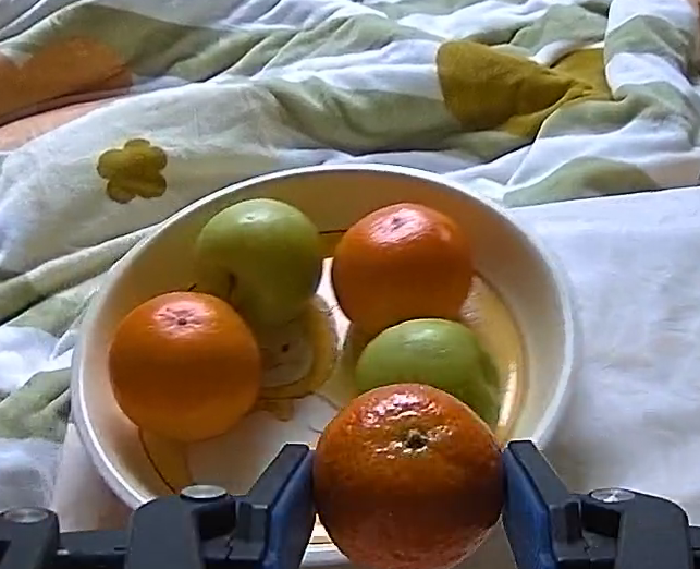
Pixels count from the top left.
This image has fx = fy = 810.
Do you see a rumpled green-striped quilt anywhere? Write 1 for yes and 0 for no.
1
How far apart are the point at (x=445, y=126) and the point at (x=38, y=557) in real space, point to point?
Somewhere around 0.672 metres.
